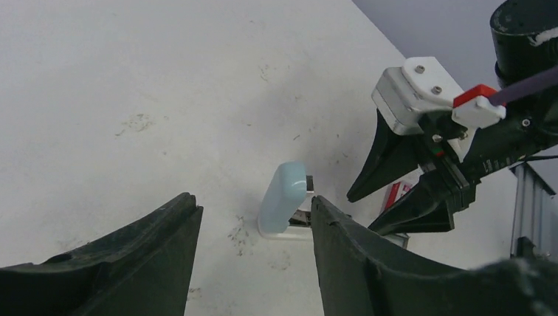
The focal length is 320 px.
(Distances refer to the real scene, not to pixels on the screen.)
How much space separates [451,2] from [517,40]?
469 millimetres

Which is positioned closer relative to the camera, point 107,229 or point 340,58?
point 107,229

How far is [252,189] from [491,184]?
49.0cm

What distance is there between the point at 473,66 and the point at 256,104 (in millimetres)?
485

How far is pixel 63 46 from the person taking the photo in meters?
0.290

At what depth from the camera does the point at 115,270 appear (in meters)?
0.065

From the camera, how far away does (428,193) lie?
0.804 feet

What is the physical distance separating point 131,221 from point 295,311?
0.170 meters

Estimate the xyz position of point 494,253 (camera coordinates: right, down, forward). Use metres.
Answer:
(0.333, 0.148, 0.501)

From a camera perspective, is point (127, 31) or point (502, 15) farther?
point (127, 31)

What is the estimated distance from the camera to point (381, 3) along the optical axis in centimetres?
65.3

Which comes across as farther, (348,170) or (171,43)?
(348,170)

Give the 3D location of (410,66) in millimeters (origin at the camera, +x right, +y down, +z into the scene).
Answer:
(85, -59, 211)

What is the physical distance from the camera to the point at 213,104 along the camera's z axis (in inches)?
13.82

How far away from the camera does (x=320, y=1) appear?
56.7cm

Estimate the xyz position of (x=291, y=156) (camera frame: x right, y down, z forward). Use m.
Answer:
(0.015, -0.001, 0.376)

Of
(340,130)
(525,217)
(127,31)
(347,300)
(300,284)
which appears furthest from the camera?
(525,217)

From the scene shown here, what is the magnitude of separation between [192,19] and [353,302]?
15.58 inches

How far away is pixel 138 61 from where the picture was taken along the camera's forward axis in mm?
325

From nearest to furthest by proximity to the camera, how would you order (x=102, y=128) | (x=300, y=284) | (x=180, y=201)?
(x=180, y=201)
(x=102, y=128)
(x=300, y=284)

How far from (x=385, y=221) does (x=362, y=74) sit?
309mm

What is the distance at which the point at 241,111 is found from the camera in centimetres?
36.7

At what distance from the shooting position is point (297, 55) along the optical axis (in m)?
0.466
